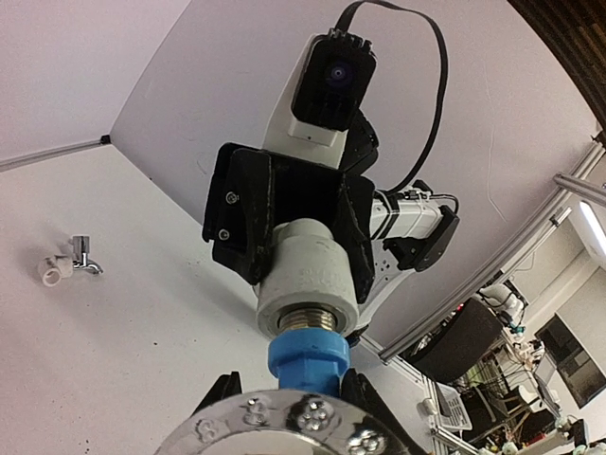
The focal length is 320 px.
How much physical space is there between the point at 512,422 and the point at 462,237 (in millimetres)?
3729

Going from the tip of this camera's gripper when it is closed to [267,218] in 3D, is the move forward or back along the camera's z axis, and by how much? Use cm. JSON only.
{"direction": "forward", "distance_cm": 3.9}

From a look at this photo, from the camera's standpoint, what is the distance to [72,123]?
2.064ft

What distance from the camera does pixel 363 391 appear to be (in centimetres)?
7.8

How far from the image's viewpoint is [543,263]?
13.875ft

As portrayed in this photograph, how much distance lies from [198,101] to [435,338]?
1.36 metres

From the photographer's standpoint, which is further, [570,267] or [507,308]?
[570,267]

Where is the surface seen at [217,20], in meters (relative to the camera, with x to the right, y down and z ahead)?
(-0.192, -0.496, 0.675)

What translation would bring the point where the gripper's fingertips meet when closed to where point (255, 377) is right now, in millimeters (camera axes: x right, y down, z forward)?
(-76, 243, 467)

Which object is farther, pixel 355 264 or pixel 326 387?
pixel 355 264

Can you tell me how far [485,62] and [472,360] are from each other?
1492 millimetres

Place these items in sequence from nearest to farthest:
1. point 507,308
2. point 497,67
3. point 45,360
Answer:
point 45,360, point 497,67, point 507,308

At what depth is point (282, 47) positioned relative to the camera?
0.68m

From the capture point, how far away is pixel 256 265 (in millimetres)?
120

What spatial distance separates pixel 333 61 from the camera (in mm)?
151

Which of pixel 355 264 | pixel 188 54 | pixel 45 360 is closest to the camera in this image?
pixel 355 264

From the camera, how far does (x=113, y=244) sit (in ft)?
1.83

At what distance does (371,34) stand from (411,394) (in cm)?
98.2

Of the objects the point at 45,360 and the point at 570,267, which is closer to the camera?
the point at 45,360

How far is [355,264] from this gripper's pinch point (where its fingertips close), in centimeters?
5.9

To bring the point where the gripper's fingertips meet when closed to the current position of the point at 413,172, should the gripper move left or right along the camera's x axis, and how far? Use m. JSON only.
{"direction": "right", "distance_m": 0.279}

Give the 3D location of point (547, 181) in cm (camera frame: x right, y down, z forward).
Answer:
(66.3, -10.6, 66.2)

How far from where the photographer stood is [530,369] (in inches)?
77.44

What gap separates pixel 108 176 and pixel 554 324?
246.24 inches

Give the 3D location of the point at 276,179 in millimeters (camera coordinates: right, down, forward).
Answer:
(-10, -24, 181)

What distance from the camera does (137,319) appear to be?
48.0cm

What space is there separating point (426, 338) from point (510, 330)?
1.87 metres
